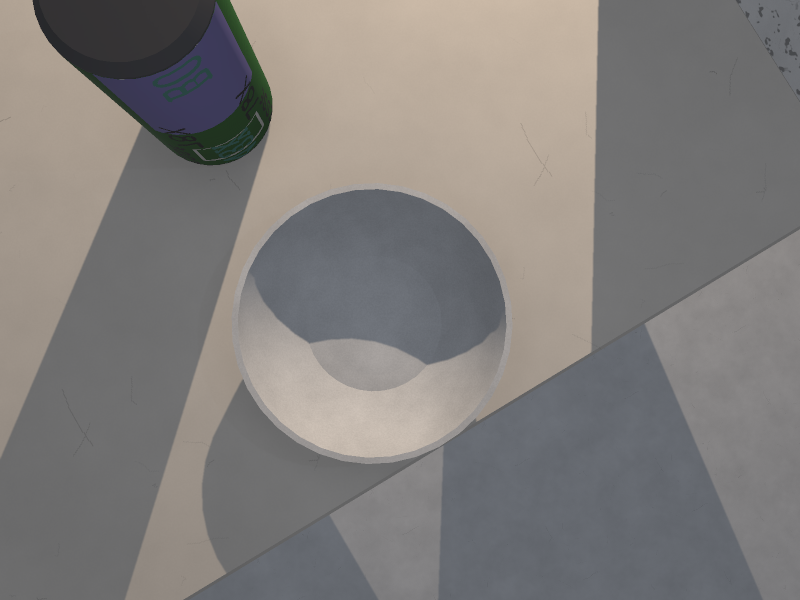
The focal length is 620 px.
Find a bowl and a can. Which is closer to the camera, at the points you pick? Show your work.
Bowl: pixel (372, 323), depth ≈ 33.3 cm
Can: pixel (169, 69), depth ≈ 22.5 cm
Compare the depths: 22.5 < 33.3
Closer: can
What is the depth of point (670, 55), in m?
0.350
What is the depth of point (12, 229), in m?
0.336
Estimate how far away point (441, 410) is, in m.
0.314
